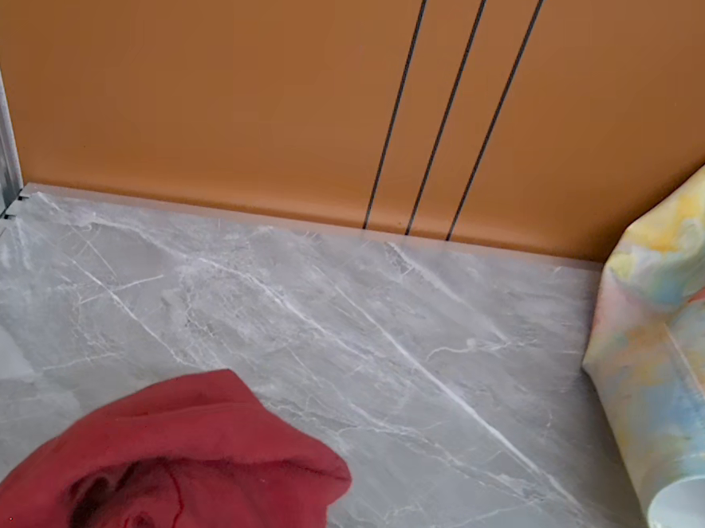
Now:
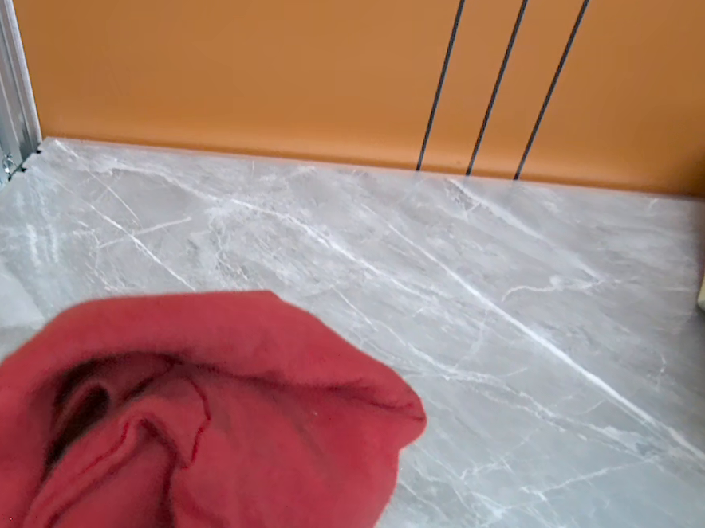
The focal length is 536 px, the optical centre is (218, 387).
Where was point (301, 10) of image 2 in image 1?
[263, 90]
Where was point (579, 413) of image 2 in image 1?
[481, 462]
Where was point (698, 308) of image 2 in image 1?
[581, 370]
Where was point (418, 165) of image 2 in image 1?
[364, 224]
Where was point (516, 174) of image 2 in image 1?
[447, 236]
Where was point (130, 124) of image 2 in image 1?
[106, 174]
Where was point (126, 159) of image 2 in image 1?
[103, 212]
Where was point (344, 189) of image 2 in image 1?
[299, 249]
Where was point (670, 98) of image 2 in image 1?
[572, 181]
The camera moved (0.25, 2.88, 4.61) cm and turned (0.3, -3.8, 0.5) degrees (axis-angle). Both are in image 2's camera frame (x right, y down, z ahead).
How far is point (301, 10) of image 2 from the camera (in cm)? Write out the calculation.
In image 1: (263, 90)
Lens distortion: small, but non-square pixels can throw off triangulation
Depth ≈ 37.0 cm
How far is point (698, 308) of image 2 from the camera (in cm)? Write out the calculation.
In image 1: (581, 370)
Lens distortion: small
With the camera's turn undone = (581, 370) rotated by (-0.3, 3.8, -0.5) degrees = (635, 369)
Shift in x = 635 - 698 = -63 px
Pixels from centre = 635 - 218 = 417 px
Depth = (focal length * move right - pixels from centre * move ahead) / shift = (536 * 0.25 - 417 * 4.61) / (-63) = (134 - 1922.37) / (-63) = -1788.37 / (-63) = 28.4 cm
